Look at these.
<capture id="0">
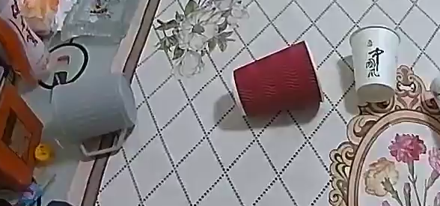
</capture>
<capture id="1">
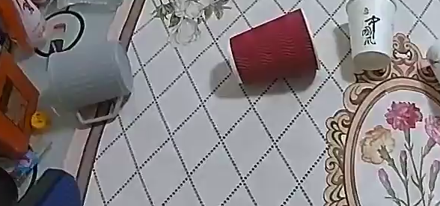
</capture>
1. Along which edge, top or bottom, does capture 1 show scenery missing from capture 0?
bottom
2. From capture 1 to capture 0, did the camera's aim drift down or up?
up
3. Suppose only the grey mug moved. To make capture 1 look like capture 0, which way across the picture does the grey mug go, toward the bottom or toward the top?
toward the bottom
